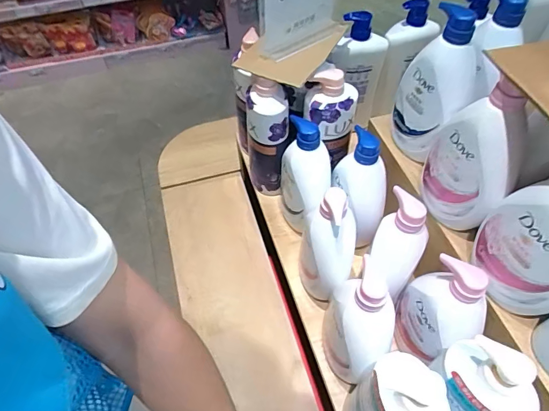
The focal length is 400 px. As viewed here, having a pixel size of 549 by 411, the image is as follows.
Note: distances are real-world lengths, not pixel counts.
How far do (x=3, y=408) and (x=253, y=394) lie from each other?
1.859 ft

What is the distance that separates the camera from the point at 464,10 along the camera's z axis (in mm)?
495

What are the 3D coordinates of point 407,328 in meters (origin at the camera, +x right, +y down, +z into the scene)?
(0.191, 0.177, 0.569)

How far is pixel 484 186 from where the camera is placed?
0.489 meters

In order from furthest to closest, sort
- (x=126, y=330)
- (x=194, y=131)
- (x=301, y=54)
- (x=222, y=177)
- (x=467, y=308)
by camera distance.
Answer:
(x=194, y=131)
(x=222, y=177)
(x=301, y=54)
(x=467, y=308)
(x=126, y=330)

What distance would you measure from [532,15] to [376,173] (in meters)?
0.336

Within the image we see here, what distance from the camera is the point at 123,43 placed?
246.8 cm

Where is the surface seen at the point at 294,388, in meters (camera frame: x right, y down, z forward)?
(0.035, 0.325, 0.702)

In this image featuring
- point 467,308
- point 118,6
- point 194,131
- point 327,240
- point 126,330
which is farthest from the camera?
point 118,6

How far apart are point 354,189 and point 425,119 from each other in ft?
0.503

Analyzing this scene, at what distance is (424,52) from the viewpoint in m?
0.571

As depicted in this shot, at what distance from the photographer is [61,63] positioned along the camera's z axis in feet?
7.975

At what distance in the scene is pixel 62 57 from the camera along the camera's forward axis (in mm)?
2426

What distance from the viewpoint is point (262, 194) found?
789 millimetres

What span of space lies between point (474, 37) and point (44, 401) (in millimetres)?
616

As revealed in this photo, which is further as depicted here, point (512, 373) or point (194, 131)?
point (194, 131)

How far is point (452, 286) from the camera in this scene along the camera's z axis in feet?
1.539

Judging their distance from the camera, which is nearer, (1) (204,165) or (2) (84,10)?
(1) (204,165)

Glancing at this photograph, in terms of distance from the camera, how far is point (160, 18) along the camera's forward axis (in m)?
2.384

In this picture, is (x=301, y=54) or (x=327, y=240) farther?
(x=301, y=54)

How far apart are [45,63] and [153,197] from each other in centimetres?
121.8

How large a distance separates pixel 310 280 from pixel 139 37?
2358 millimetres

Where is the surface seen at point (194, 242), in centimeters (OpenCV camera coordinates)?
(-17.8, 8.3, 88.7)
